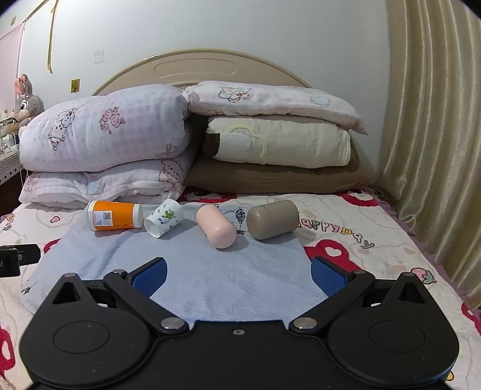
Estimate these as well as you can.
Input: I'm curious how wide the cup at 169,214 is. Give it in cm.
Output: Close to 5.8 cm.
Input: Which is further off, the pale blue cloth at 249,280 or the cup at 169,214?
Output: The cup is further.
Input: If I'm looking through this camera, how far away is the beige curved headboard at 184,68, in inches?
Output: Looks like 35.6 in.
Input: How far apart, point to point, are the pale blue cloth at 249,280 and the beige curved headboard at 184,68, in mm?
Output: About 1005 mm apart.
